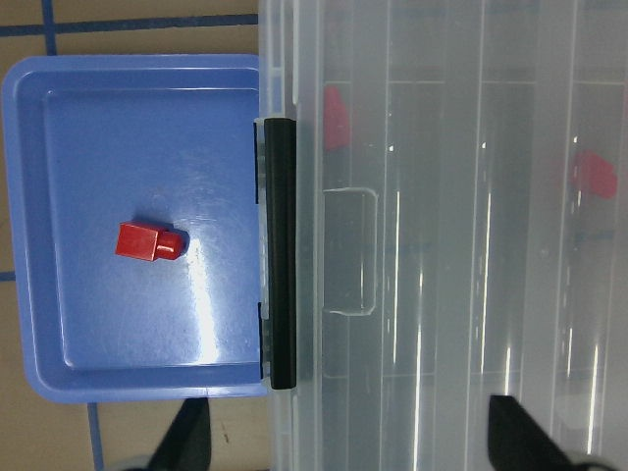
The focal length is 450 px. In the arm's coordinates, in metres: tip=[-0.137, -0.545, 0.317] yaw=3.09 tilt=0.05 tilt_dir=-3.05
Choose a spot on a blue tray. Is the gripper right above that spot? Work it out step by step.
Blue tray: pixel (116, 139)
Spot straight below the gripper: (314, 263)
Gap right in the picture ≈ -0.197 m
Gap up in the picture ≈ 0.127 m
Picture right, in the arm's axes = (cos(yaw), sin(yaw)) = (cos(3.09), sin(3.09)) = (-0.999, 0.052)
Picture up, in the arm's axes = (-sin(yaw), cos(yaw)) = (-0.052, -0.999)
Move = gap right * picture right + gap up * picture up = -0.197 * (-0.999, 0.052) + 0.127 * (-0.052, -0.999) = (0.190, -0.137) m
New position = tip + move = (-0.137, -0.545) + (0.190, -0.137) = (0.053, -0.682) m
Distance to move = sqrt(0.190^2 + (-0.137)^2) = 0.234 m
Lined up (within 0.02 m)? 0.234 >= 0.02, so no
